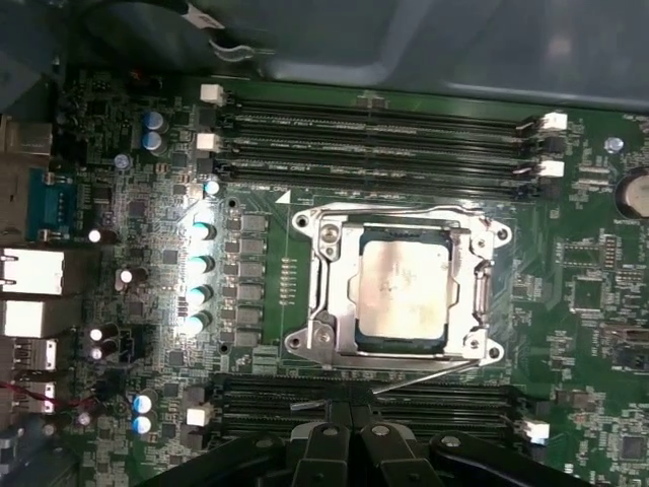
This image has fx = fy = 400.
Camera-to-cpu at [403, 290] range?
(A) 18 cm (B) 96 cm (C) 32 cm (D) 55 cm
Answer: (A)
Estimate depth: the point at [205, 226].
(A) 35 cm (B) 18 cm
Answer: (B)
What's the distance to the point at [106, 40] from the camera position?
(A) 15 cm (B) 22 cm
Answer: (A)
